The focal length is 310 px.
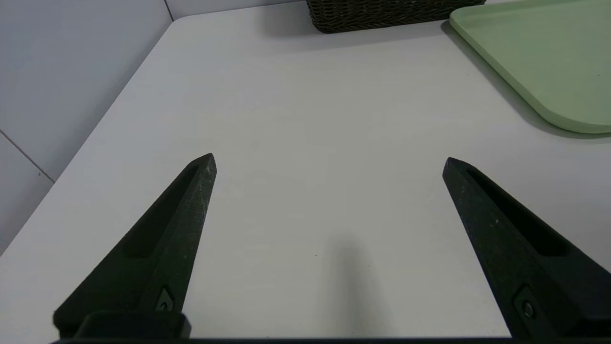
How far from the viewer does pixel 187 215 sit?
0.305ft

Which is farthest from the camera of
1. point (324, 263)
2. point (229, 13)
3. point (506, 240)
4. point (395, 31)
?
point (229, 13)

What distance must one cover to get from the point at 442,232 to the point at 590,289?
0.13m

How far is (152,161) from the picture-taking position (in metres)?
0.28

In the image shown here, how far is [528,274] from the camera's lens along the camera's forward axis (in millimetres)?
76

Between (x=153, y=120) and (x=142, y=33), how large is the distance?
230 millimetres

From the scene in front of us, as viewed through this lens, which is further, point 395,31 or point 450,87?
point 395,31

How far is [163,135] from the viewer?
30.7 centimetres

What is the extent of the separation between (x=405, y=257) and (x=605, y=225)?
123 mm

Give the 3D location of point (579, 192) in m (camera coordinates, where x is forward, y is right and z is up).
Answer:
(0.203, 0.184, -0.012)

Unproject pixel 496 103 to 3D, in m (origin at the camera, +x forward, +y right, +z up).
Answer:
(0.281, 0.177, 0.065)

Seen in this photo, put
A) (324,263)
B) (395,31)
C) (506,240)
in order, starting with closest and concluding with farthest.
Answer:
(506,240), (324,263), (395,31)

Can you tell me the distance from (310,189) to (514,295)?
163mm

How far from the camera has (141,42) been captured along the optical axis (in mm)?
466

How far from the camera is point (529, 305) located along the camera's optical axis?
0.248 feet

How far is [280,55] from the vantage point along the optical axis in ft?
1.33

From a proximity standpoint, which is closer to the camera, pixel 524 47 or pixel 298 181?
pixel 298 181

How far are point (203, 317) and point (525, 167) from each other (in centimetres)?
24.2

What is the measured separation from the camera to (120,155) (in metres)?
0.29

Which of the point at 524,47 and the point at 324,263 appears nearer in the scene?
the point at 324,263

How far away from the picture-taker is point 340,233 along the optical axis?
0.20 m

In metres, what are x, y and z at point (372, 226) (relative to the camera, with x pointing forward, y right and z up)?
(0.204, 0.045, -0.035)

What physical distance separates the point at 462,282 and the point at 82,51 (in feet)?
1.41
